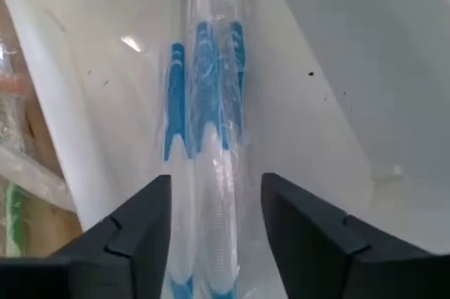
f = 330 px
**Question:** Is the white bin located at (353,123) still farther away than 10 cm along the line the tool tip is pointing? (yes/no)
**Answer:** No.

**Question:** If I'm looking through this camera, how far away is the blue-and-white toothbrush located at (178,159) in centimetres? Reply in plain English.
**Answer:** Depth: 14.2 cm.

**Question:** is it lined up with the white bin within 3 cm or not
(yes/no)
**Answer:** No.

